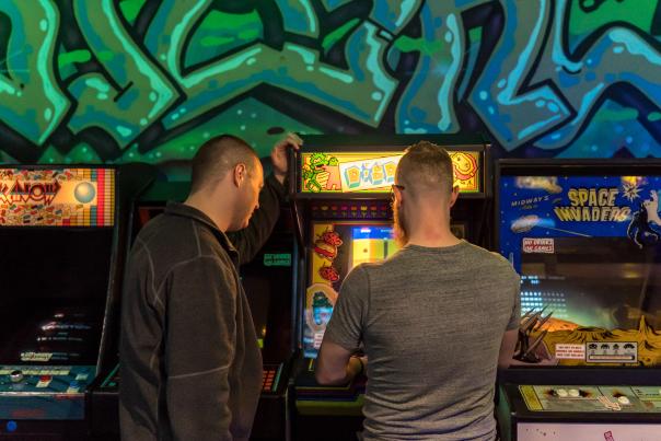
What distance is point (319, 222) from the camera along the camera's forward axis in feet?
9.51

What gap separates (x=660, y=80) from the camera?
3697 millimetres

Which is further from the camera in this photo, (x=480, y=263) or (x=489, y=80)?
(x=489, y=80)

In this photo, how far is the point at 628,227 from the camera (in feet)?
8.37

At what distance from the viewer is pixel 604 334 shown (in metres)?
2.51

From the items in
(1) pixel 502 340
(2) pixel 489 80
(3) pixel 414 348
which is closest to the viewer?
(3) pixel 414 348

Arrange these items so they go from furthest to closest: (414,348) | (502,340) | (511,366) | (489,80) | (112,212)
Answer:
(489,80), (112,212), (511,366), (502,340), (414,348)

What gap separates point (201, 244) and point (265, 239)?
1006 mm

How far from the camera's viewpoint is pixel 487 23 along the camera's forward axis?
3.71 meters

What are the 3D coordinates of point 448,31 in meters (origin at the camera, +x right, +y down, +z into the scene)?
(0.77, -1.24, 3.72)

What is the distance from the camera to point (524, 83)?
3.71 meters

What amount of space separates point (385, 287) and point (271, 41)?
2587mm

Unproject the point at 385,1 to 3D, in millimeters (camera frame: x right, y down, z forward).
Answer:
(364, -1442, 3732)

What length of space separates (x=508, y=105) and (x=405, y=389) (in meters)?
2.56

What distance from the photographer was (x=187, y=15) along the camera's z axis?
12.6 ft

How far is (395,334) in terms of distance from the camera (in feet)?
5.53

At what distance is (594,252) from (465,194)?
707mm

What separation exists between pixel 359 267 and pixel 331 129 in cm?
217

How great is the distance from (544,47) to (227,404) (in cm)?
310

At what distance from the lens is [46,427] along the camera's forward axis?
2.60m

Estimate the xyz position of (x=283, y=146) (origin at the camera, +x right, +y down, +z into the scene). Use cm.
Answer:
(-21, -34, 260)

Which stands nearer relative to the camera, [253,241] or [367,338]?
[367,338]

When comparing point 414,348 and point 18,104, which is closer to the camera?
point 414,348
